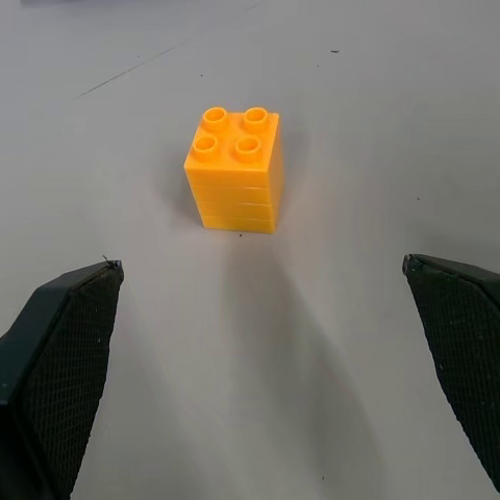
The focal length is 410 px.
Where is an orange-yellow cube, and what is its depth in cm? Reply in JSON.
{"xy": [235, 168], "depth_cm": 14.4}
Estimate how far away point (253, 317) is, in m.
0.149
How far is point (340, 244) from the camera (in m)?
0.162
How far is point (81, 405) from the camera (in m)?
0.073
